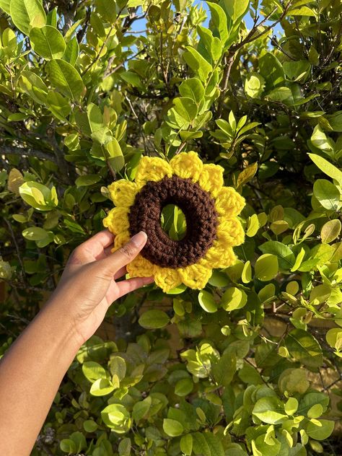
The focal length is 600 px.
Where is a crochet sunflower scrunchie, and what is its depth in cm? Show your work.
Position in the image: (197, 211)
Edges: (138, 167), (217, 266)
Size in the image = sqrt((217 - 138)**2 + (266 - 167)**2) = 127 px
Real size ~ 13.0 cm
Depth = focal length * real size / size in the image = 600 * 13.0 / 127 = 61.4 cm
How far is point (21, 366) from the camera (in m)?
0.536
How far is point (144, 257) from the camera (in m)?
0.617
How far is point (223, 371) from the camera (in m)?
0.657
